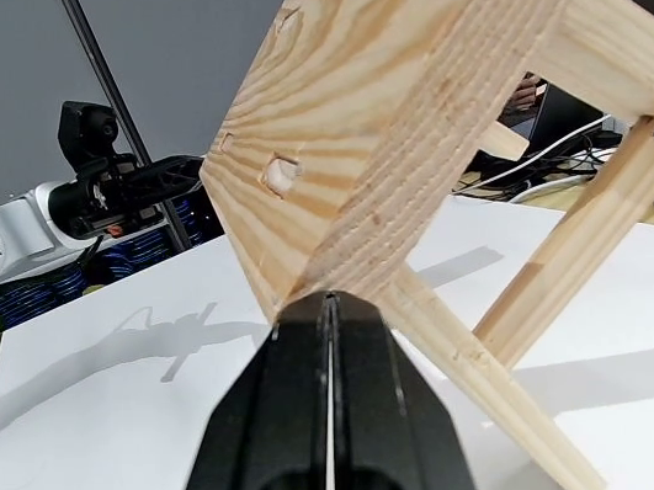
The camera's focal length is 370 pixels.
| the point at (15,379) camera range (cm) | 43.9 |
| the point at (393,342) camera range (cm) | 7.6 |
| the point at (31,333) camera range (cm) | 53.1 |
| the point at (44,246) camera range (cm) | 32.3 |
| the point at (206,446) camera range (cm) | 5.8 |
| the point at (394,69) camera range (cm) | 10.7 |
